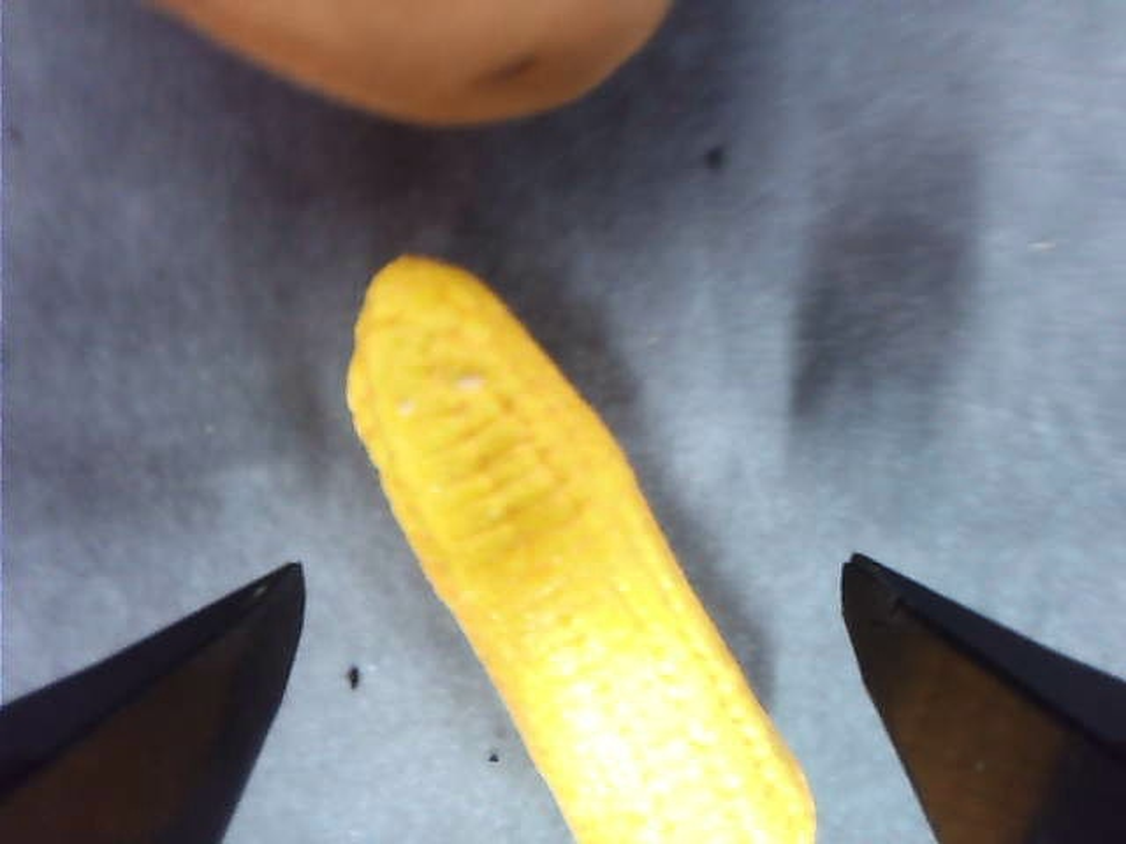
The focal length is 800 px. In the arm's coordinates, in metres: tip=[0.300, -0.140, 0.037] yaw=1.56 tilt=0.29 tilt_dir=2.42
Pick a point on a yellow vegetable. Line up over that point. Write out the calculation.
Yellow vegetable: at (565, 596)
Going straight down, the gripper lands at: (575, 584)
Error right in the image ≈ -0.003 m
Error up in the image ≈ 0.002 m
Image right, in the arm's axes = (cos(yaw), sin(yaw)) = (cos(1.56), sin(1.56)) = (0.011, 1.000)
Image up, in the arm's axes = (-sin(yaw), cos(yaw)) = (-1.000, 0.011)
Move = error right × image right + error up × image up = -0.003 × (0.011, 1.000) + 0.002 × (-1.000, 0.011) = (-0.002, -0.003) m
Target = tip + move = (0.300, -0.140) + (-0.002, -0.003) = (0.298, -0.143) m
Length of the move = √((-0.002)² + (-0.003)²) = 0.004 m
Lined up before the move (within 0.02 m)? 0.004 < 0.02, so yes
